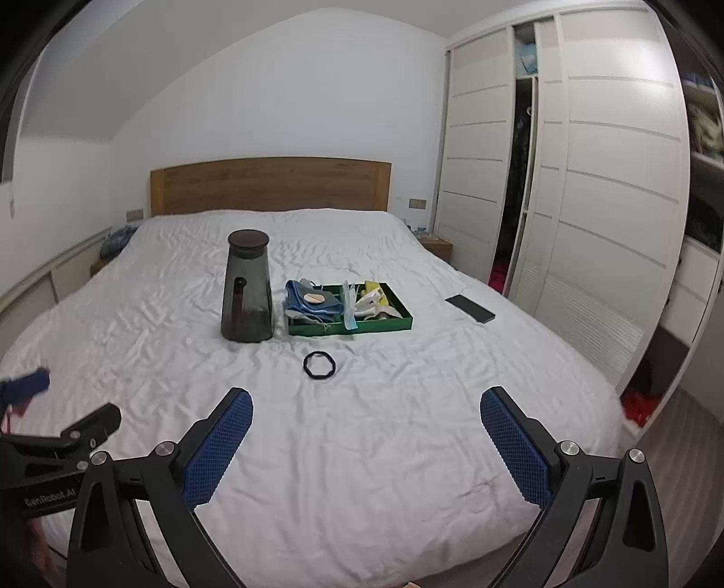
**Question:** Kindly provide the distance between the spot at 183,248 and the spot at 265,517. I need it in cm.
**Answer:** 134.0 centimetres.

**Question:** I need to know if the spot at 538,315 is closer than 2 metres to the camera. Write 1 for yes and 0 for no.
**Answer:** 1

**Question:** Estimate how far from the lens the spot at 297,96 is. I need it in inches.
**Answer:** 62.5 inches.

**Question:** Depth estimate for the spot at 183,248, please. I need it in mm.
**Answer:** 1198 millimetres.

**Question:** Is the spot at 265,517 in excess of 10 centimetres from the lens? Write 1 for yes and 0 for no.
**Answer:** 1

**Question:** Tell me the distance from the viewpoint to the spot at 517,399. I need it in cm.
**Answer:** 50.0 centimetres.

